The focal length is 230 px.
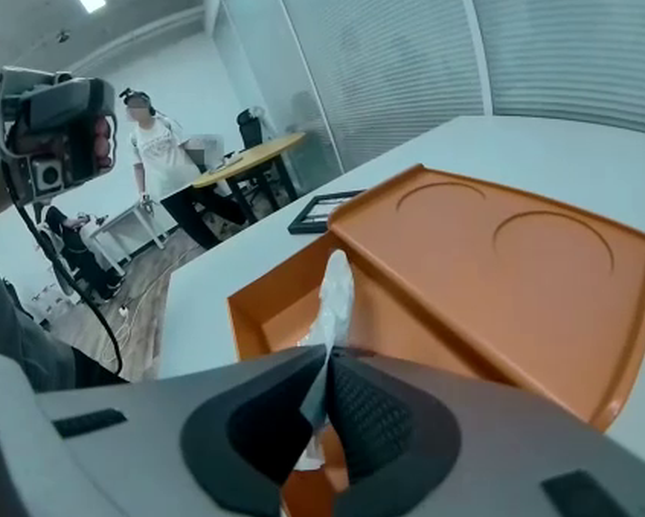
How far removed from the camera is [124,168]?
2574mm

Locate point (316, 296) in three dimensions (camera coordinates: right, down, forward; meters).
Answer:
(-0.007, 0.043, 0.256)

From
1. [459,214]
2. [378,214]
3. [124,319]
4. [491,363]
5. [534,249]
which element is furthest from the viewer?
[124,319]

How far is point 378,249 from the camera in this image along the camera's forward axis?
0.590 feet

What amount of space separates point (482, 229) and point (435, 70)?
2.860 feet

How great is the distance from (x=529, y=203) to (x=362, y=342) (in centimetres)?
18.6

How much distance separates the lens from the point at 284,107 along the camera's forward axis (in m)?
1.795

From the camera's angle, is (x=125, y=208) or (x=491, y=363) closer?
(x=491, y=363)

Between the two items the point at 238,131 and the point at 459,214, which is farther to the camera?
the point at 238,131

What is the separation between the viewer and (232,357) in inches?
9.25

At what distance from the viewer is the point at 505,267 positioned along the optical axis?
0.122 meters

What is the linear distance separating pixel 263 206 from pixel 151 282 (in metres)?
1.601

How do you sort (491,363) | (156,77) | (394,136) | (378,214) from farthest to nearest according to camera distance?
(156,77) → (394,136) → (378,214) → (491,363)

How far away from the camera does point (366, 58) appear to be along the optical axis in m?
0.829

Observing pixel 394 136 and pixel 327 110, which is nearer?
pixel 394 136

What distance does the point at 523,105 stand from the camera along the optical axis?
47.6 cm

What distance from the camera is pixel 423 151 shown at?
1.637ft

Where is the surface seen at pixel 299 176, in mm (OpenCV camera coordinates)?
(-264, -936, 2503)

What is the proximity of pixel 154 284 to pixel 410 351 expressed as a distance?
280.2 cm

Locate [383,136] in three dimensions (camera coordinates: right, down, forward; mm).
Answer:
(323, -638, 1085)

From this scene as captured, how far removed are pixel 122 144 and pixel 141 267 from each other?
1.803 m

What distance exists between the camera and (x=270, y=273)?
0.231m

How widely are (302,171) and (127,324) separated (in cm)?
235.2
